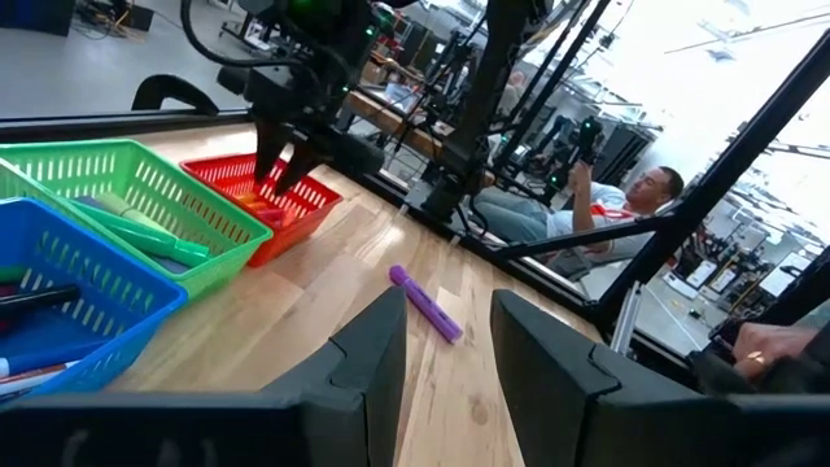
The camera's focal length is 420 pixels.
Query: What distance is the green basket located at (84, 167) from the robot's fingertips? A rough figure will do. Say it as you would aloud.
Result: three hundred forty-eight millimetres
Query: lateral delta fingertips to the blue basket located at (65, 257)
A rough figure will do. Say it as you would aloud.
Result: two hundred seventeen millimetres left
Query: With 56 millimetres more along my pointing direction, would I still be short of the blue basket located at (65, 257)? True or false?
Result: true
